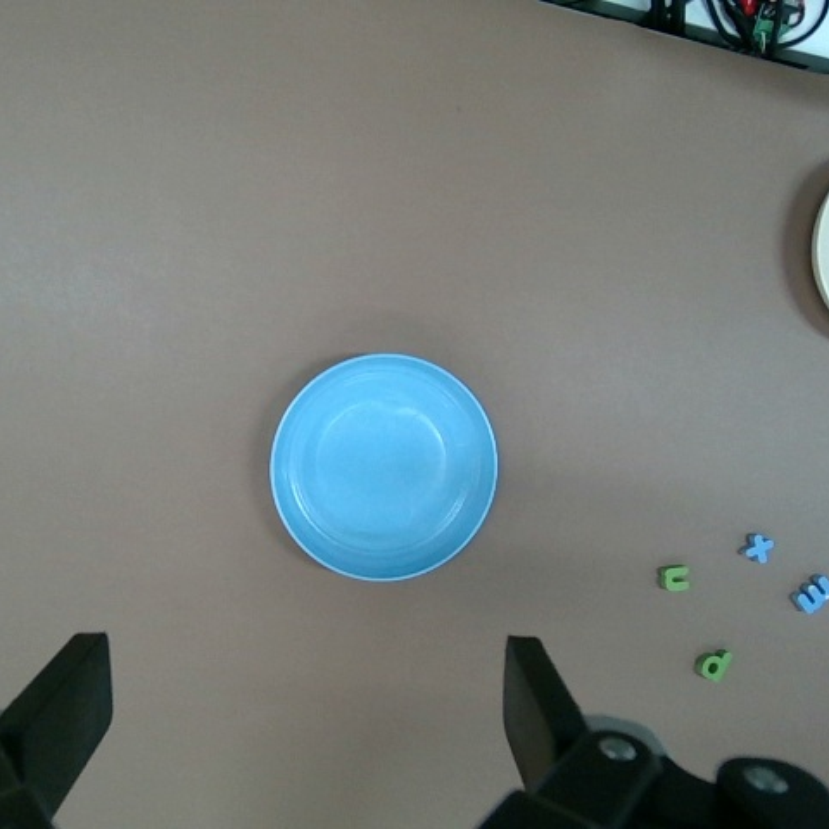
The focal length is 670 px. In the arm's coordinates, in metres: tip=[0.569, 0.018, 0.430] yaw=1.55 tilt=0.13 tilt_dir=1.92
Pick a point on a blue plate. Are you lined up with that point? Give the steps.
Blue plate: pixel (386, 465)
Going straight down, the gripper lands at: (281, 475)
Offset right in the picture ≈ 0.094 m
Offset up in the picture ≈ 0.004 m
Picture right, in the arm's axes = (cos(yaw), sin(yaw)) = (cos(1.55), sin(1.55)) = (0.021, 1.000)
Picture up, in the arm's axes = (-sin(yaw), cos(yaw)) = (-1.000, 0.021)
Move = offset right * picture right + offset up * picture up = 0.094 * (0.021, 1.000) + 0.004 * (-1.000, 0.021) = (-0.002, 0.094) m
New position = tip + move = (0.569, 0.018) + (-0.002, 0.094) = (0.567, 0.112) m
Length of the move = sqrt((-0.002)^2 + 0.094^2) = 0.094 m
Lined up (within 0.02 m)? 0.094 >= 0.02, so no
